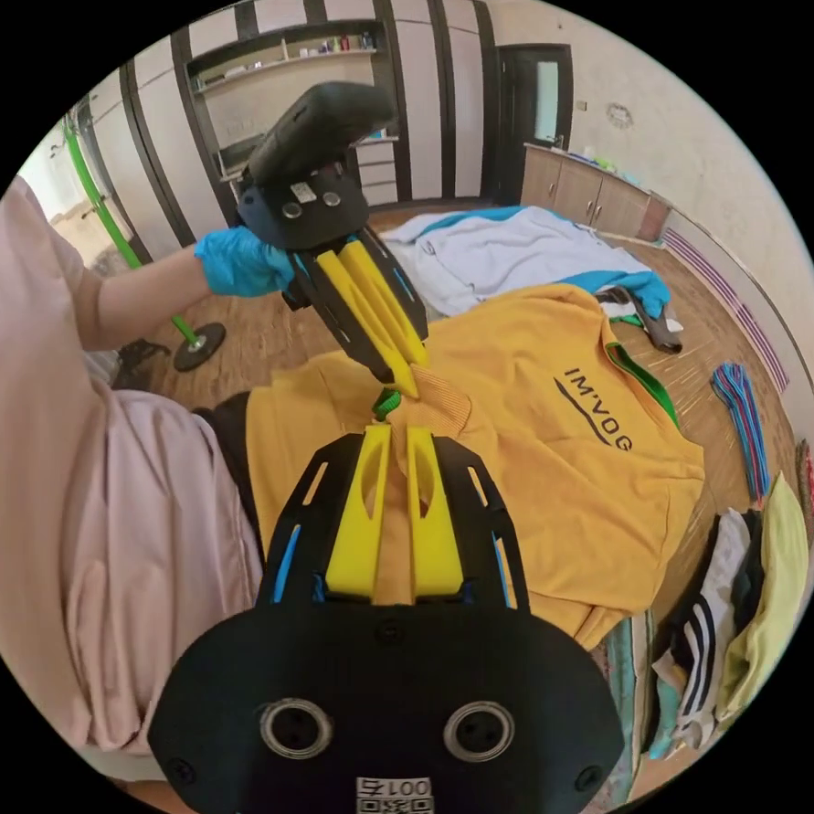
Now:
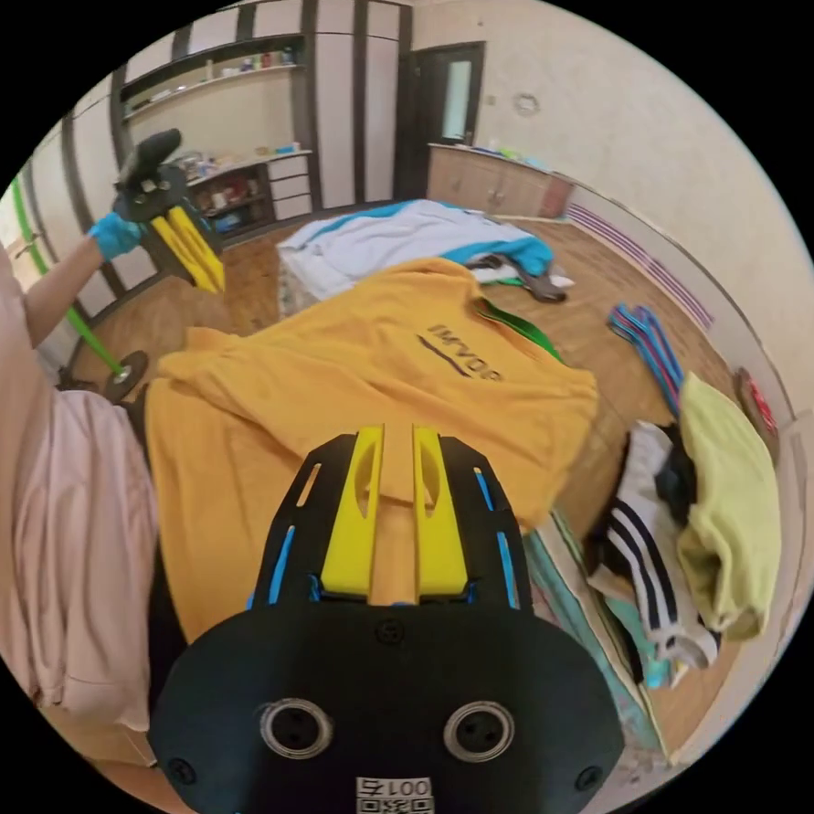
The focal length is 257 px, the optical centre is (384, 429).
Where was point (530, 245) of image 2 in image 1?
[650, 281]
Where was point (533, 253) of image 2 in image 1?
[653, 291]
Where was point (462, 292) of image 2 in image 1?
[596, 332]
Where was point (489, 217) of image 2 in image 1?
[599, 236]
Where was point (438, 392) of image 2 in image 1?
[579, 460]
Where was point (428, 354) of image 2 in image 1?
[567, 405]
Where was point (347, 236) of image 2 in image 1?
[461, 237]
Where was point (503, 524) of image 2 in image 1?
on the gripper
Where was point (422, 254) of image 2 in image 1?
[552, 276]
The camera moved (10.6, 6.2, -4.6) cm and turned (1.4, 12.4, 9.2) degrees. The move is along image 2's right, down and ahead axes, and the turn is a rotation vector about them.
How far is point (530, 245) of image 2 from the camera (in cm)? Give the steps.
Same point in image 1: (650, 281)
Lens distortion: too large to triangulate
Depth by eye ≈ 56.9 cm
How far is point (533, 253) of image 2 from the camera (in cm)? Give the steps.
Same point in image 1: (653, 291)
Lens distortion: too large to triangulate
Depth by eye ≈ 56.7 cm
